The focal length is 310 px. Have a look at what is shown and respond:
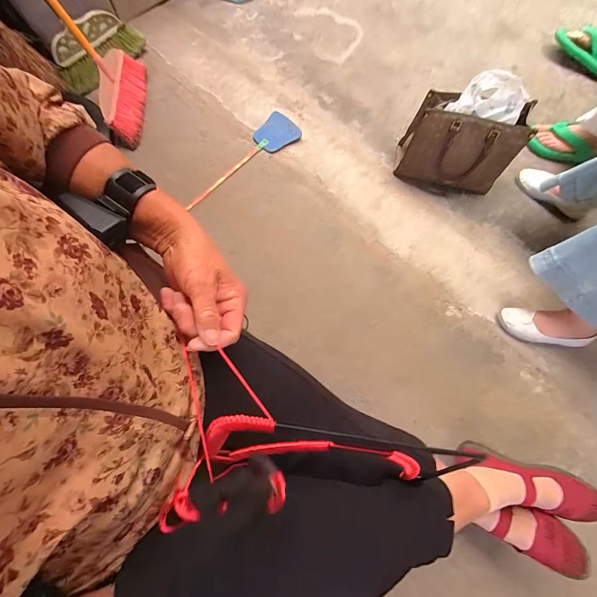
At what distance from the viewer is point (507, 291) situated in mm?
907

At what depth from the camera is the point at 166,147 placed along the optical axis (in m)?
1.06

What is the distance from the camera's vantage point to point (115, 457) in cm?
24.2

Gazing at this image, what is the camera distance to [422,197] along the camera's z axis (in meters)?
1.03

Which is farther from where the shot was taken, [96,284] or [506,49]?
[506,49]

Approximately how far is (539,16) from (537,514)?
1.75 meters

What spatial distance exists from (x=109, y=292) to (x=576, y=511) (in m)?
0.85

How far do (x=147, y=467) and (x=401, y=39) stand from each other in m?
1.71

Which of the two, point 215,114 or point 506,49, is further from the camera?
point 506,49

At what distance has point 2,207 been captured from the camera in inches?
7.32

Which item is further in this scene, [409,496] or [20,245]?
[409,496]

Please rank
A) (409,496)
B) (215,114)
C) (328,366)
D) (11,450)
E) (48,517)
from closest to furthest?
(11,450) < (48,517) < (409,496) < (328,366) < (215,114)

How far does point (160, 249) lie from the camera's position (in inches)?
12.91

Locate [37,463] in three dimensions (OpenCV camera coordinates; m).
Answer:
(-0.160, 0.101, 0.188)

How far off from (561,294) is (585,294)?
4.9 cm

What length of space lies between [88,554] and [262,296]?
2.080 ft

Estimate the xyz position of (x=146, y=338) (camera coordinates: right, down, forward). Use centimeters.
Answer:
(-14.3, 3.7, 28.8)

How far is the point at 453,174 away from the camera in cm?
97.4

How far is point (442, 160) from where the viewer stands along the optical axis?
952 millimetres

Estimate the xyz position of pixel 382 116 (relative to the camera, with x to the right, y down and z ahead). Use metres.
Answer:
(0.308, -0.669, 1.144)

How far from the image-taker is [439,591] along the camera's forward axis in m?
0.71

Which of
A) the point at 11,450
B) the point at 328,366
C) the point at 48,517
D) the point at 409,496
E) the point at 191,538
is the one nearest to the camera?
the point at 11,450

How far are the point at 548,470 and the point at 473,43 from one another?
161.7cm
